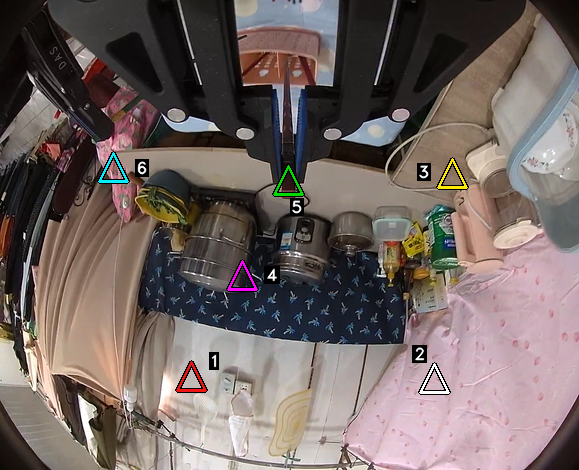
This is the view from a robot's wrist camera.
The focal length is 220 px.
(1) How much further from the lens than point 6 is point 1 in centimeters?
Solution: In this image, point 1 is behind point 6 by roughly 21.1 cm.
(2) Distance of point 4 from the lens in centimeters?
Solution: The range from the camera to point 4 is 81.2 cm.
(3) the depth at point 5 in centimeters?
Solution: The depth of point 5 is 10.7 cm.
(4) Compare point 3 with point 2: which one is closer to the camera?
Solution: Measured from the camera, the closer of point 3 and point 2 is point 3.
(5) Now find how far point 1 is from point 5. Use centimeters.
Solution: In the real scene, point 5 and point 1 are separated by 133.8 cm, point to point.
